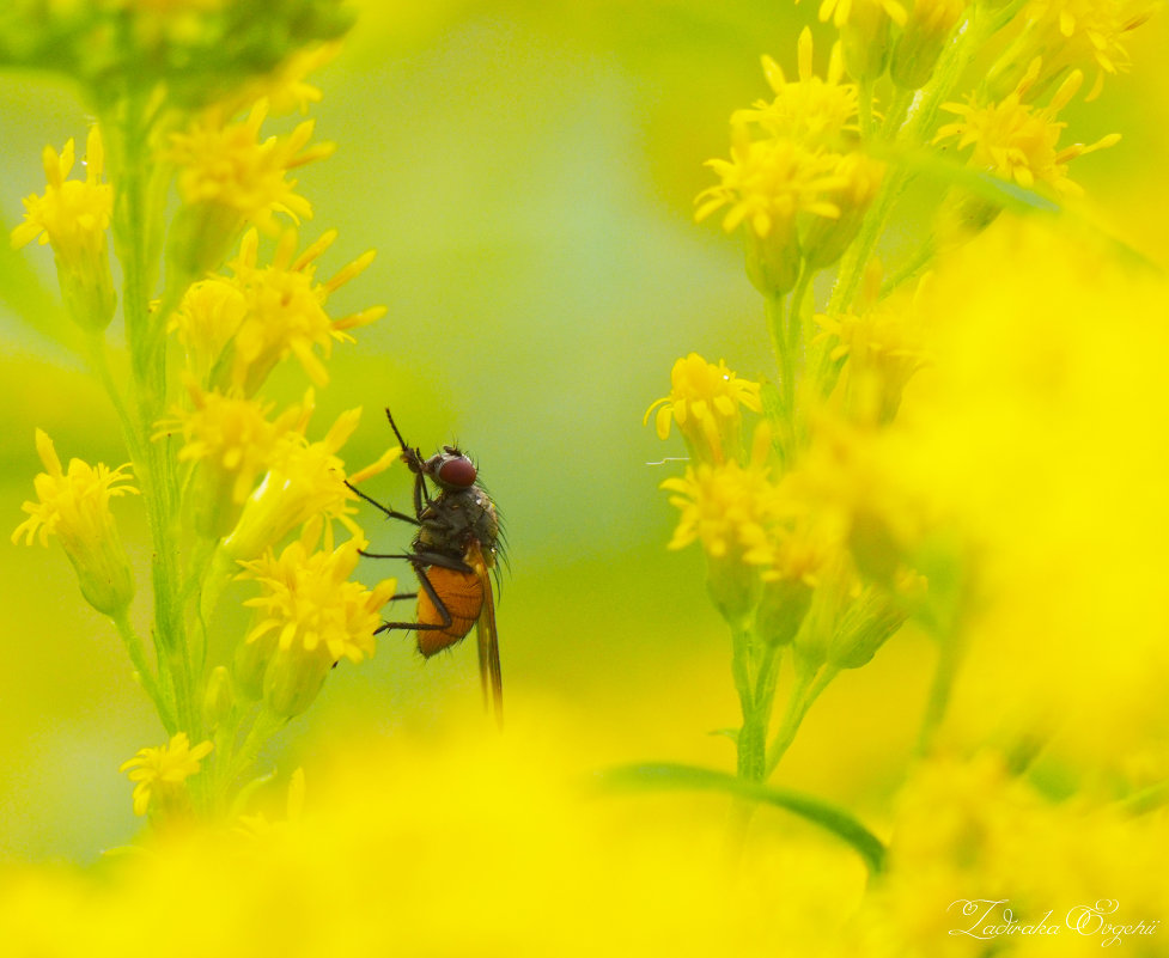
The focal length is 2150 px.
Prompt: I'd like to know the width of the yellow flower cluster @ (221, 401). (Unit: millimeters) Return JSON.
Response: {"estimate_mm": 10}

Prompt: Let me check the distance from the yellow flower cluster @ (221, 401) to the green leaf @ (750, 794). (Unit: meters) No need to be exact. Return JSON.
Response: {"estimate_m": 0.02}

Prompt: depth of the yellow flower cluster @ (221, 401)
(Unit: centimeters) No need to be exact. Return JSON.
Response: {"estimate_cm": 7}

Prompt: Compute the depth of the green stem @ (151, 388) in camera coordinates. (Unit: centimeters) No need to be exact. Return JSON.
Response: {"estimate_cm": 7}

